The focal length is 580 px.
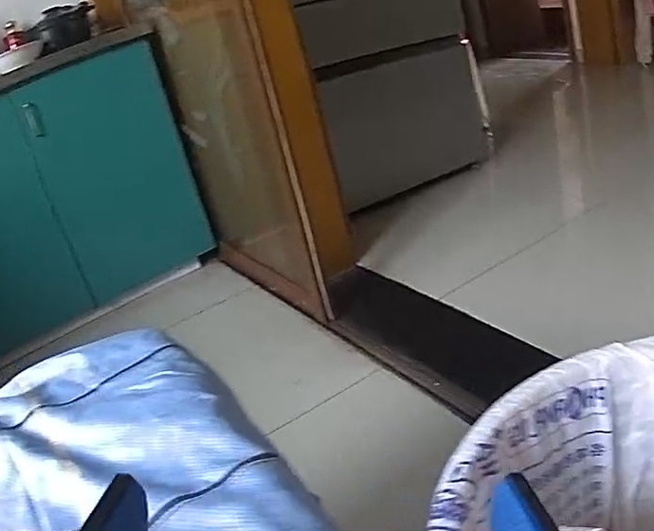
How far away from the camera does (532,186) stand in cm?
184.8

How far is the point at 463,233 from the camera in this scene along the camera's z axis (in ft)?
5.36

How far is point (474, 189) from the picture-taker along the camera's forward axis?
191.3 cm

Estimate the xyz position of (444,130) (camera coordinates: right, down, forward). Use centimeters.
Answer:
(40.2, -47.4, 195.9)

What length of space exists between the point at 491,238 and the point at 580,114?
140.7 cm

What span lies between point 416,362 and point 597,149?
145.3cm

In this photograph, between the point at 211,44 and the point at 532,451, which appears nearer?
the point at 532,451

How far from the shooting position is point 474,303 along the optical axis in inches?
51.35

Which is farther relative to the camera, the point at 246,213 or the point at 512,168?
the point at 512,168

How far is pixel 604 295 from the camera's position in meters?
1.22

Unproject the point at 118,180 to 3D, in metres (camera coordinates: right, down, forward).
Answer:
(-0.588, -0.253, 1.582)

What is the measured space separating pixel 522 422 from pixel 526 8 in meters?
5.06

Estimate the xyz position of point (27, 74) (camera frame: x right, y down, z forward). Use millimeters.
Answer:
(-794, -536, 1365)

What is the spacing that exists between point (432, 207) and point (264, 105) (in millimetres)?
839

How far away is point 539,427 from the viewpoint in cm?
31.1

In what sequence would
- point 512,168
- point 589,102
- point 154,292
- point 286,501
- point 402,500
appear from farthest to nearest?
1. point 589,102
2. point 512,168
3. point 154,292
4. point 402,500
5. point 286,501

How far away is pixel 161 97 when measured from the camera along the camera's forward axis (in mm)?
1593

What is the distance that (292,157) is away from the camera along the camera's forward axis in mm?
1181

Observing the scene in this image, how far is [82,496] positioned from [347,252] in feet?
4.15

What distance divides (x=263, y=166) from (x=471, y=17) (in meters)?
3.71

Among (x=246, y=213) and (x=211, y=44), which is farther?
(x=246, y=213)

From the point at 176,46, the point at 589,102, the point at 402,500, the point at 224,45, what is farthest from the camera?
the point at 589,102

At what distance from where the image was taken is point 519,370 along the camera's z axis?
1.03 meters
